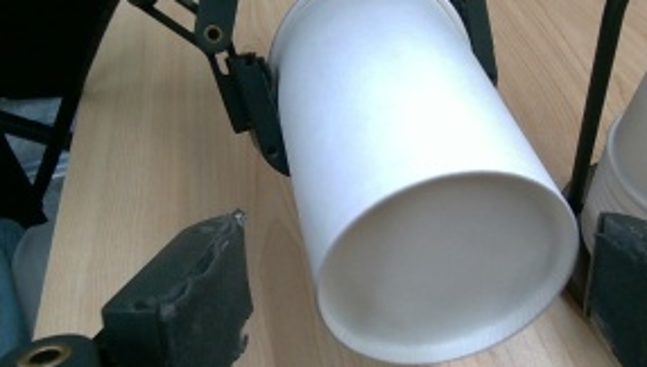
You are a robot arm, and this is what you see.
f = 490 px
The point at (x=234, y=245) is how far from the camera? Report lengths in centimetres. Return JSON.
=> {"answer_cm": 8.6}
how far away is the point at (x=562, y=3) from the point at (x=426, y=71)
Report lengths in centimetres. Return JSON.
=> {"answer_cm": 30.8}
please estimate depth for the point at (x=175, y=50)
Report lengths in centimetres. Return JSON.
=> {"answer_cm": 40.4}
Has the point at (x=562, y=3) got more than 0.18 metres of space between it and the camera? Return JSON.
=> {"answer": true}
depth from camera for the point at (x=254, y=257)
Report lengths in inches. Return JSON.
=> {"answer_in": 10.1}
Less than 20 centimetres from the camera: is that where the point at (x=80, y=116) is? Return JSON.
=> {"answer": false}
